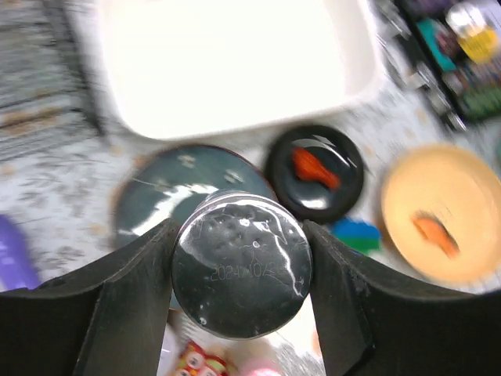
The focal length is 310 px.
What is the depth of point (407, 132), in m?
0.473
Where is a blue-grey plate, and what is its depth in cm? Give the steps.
Location: (178, 178)
Endpoints: (115, 207), (252, 164)
Apparent size = √((252 − 115)² + (207 − 164)²) = 144 px
True size ≈ 18.5 cm
Distance = focal length × true size / apparent size = 310 × 18.5 / 144 = 39.8 cm
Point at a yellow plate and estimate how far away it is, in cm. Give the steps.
Location: (441, 180)
Endpoints: (441, 146), (441, 280)
Apparent size = 280 − 146 = 134 px
True size ≈ 19.7 cm
Distance = focal length × true size / apparent size = 310 × 19.7 / 134 = 45.6 cm
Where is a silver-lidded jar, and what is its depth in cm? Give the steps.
Location: (243, 258)
Endpoints: (172, 265), (311, 265)
Apparent size = 311 − 172 = 139 px
True size ≈ 5.6 cm
Distance = focal length × true size / apparent size = 310 × 5.6 / 139 = 12.5 cm
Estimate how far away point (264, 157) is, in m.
0.436
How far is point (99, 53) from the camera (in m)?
0.407
